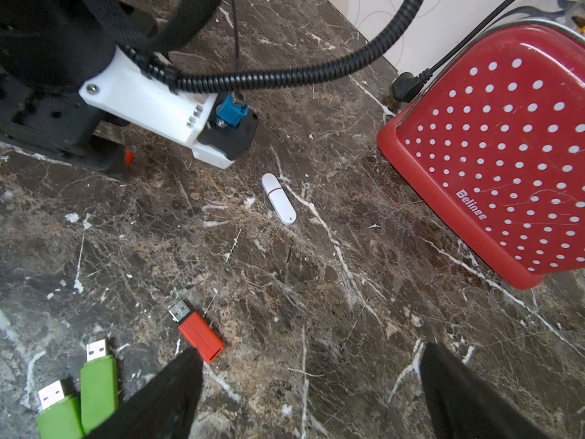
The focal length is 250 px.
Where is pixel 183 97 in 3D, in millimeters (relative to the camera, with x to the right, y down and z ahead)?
(-65, -69, 154)

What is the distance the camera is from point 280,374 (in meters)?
0.220

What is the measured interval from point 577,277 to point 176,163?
0.600 metres

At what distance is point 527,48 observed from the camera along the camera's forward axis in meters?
0.182

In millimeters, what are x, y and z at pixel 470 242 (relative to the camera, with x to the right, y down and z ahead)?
(232, 28, 300)

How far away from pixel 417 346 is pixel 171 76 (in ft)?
1.003

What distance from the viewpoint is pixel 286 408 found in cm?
21.2

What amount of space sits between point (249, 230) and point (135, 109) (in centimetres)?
13.7

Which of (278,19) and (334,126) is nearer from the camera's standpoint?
(334,126)

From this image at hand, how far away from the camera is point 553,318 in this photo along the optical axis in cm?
31.4

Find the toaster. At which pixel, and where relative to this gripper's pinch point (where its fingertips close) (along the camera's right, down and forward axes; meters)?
[533,152], offset (0.215, -0.108, 0.113)

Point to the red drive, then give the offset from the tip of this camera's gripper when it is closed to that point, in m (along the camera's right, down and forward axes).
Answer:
[201,336], offset (-0.083, 0.040, 0.115)

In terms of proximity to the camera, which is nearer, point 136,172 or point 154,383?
point 154,383

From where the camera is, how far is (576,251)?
0.230 metres

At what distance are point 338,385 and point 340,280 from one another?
90 millimetres

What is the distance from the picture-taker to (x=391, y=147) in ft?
1.028

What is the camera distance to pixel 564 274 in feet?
1.144

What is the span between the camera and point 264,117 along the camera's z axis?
315 millimetres

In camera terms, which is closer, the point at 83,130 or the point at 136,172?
the point at 83,130
